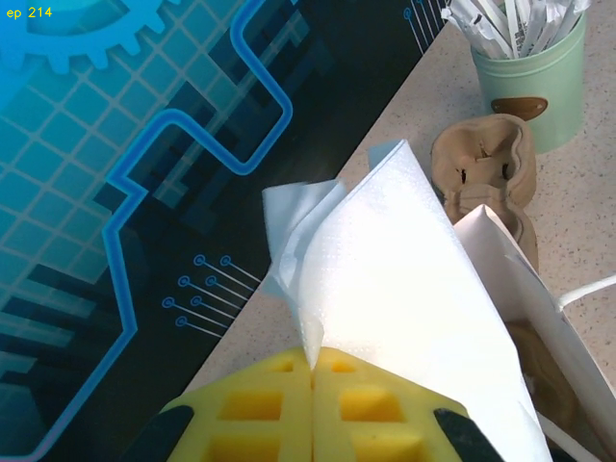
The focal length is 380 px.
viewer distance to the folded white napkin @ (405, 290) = 4 inches
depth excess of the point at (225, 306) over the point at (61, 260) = 7 inches
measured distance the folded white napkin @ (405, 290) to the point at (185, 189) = 17 inches
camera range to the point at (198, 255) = 21 inches
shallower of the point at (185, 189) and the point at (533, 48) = the point at (533, 48)
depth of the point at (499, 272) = 10 inches
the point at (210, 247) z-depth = 21 inches
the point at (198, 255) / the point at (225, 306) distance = 4 inches
